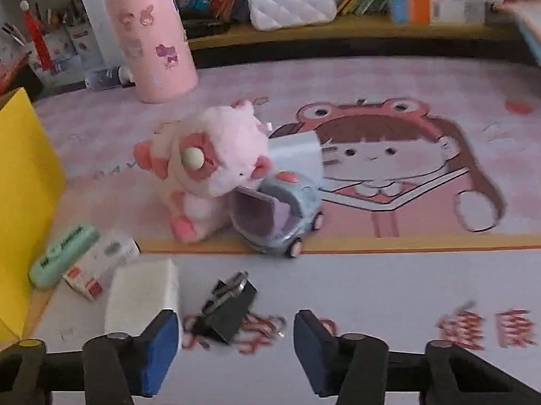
Prompt: If the two vertical halves of the frame changed places, would the white block at <141, 297> be found to the left of the centre line?
Response: no

Prompt: To crop away whatever lies beyond the white block at <141, 297>, on the side opposite the binder clip, which edge of the image would you trim, right or left?
Response: left

